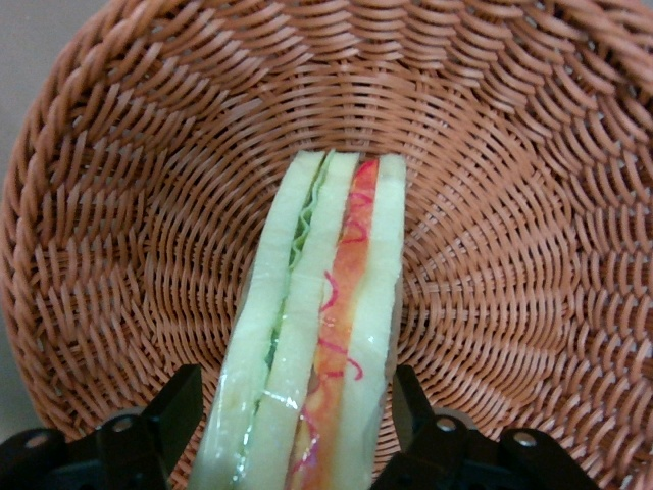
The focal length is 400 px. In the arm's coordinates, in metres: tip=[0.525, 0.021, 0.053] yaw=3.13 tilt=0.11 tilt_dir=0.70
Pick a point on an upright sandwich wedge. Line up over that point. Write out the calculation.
Upright sandwich wedge: at (316, 337)
Spot straight below the gripper: (311, 334)
Gap right in the image ≈ 0.011 m
Gap up in the image ≈ 0.034 m
Image right, in the arm's axes = (cos(yaw), sin(yaw)) = (cos(3.13), sin(3.13)) = (-1.000, 0.012)
Image up, in the arm's axes = (-sin(yaw), cos(yaw)) = (-0.012, -1.000)
Move = gap right · image right + gap up · image up = 0.011 · (-1.000, 0.012) + 0.034 · (-0.012, -1.000) = (-0.011, -0.034) m
Target = tip + move = (0.525, 0.021) + (-0.011, -0.034) = (0.514, -0.013) m
Distance to move = √((-0.011)² + (-0.034)²) = 0.036 m
Lined up before the move (within 0.02 m)? 0.036 ≥ 0.02, so no
